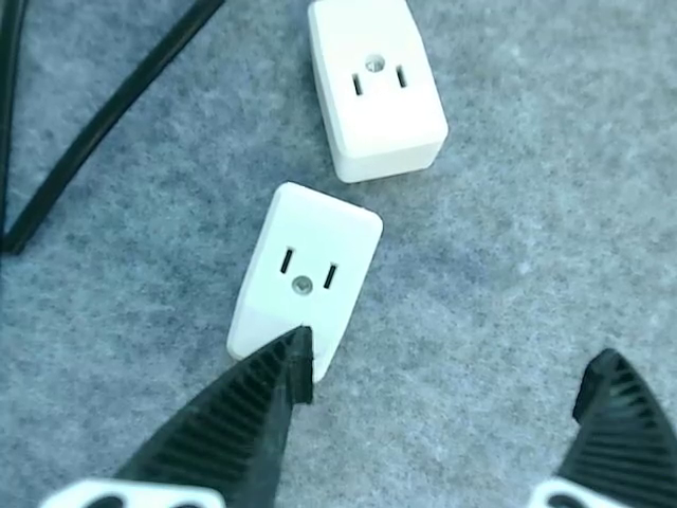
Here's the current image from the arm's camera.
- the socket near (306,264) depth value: 5 in
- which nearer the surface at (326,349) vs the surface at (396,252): the surface at (326,349)
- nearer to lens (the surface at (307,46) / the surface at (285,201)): the surface at (285,201)
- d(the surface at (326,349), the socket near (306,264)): 1 in
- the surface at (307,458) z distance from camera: 6 in
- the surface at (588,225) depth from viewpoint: 6 in
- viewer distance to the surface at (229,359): 6 in
